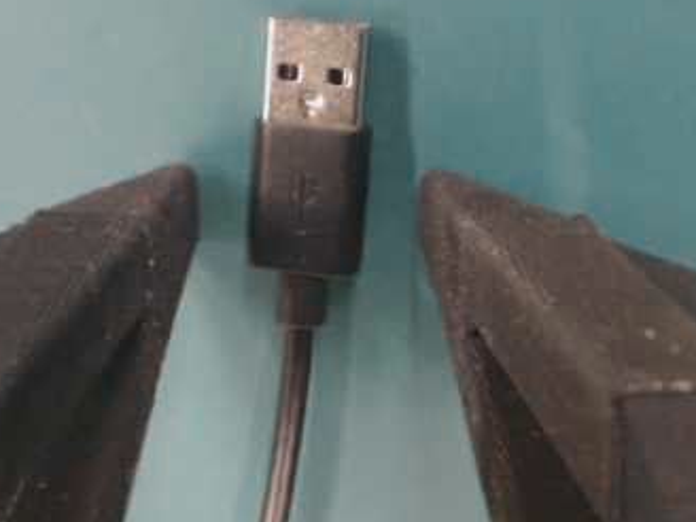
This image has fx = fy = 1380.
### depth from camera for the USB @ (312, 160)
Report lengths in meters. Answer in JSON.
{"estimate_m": 0.148}

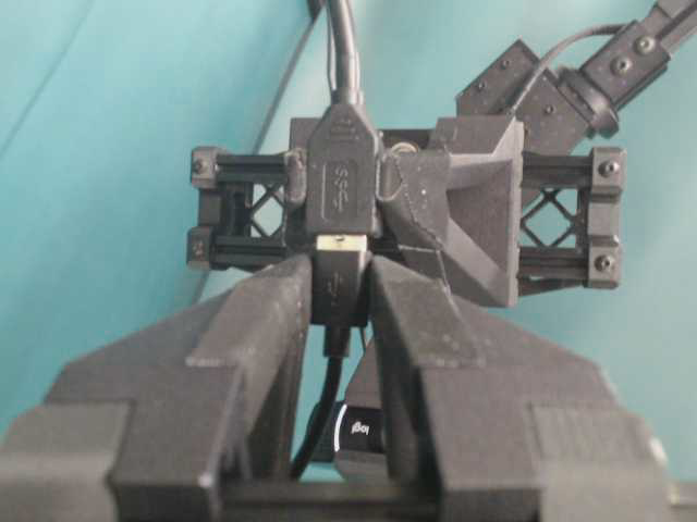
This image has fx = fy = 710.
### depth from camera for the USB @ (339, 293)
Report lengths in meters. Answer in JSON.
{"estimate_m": 0.160}

